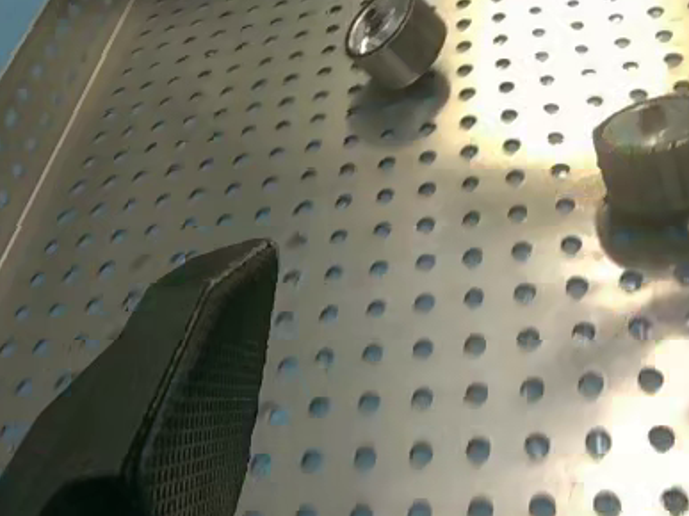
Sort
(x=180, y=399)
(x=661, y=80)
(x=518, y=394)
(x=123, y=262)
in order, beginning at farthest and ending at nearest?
(x=123, y=262), (x=661, y=80), (x=518, y=394), (x=180, y=399)

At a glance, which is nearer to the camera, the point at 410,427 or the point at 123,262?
the point at 410,427

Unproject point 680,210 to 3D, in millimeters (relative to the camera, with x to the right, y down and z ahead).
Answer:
(98, -13, 195)

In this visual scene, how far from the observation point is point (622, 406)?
170mm

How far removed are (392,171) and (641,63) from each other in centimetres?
9.6

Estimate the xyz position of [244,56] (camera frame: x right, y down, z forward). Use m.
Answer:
(-0.045, -0.092, 0.318)

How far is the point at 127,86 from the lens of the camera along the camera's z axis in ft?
1.10

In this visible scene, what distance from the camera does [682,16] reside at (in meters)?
0.24

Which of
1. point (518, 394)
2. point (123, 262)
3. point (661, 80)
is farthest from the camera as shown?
point (123, 262)

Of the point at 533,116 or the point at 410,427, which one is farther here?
the point at 533,116

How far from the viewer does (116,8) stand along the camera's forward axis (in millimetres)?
380

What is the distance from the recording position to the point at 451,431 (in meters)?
0.18

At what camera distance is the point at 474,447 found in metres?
0.18

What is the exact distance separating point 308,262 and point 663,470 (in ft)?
0.40

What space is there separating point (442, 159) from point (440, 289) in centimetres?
5.3

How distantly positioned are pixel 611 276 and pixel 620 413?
4.0cm

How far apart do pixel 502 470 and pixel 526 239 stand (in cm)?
7.0

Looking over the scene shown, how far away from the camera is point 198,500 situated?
7.3cm

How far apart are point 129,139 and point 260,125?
0.07m

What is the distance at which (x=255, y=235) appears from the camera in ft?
0.81

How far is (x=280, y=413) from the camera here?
20.2 cm

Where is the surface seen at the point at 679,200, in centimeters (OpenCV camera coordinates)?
(9.2, -1.6, 18.3)

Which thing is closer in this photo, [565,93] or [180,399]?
[180,399]
